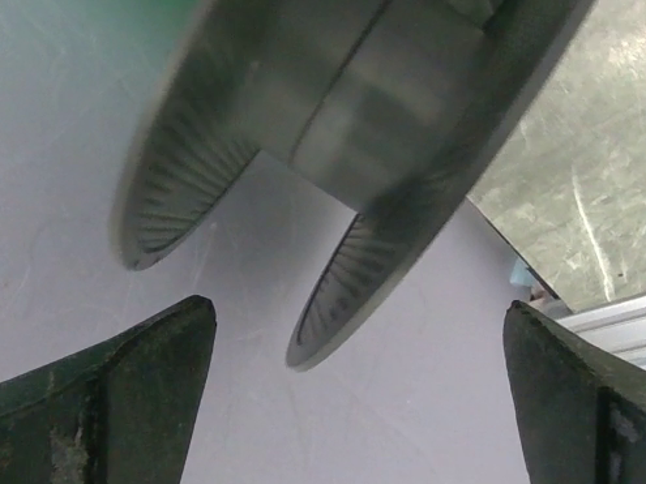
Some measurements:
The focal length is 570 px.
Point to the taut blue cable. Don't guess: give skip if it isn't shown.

skip

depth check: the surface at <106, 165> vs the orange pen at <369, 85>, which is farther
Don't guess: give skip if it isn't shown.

skip

Tell me how far it is between the surface at <64, 41> and the surface at <402, 58>. I need it in cm. Round it. Write numbers in words.

sixteen centimetres

Is the surface at <22, 9> or is the dark grey spool at <376, 95> the farther one from the camera? Don't guess: give skip if it isn't shown.

the surface at <22, 9>

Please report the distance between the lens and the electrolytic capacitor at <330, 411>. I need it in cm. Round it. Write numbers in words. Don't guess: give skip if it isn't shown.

skip

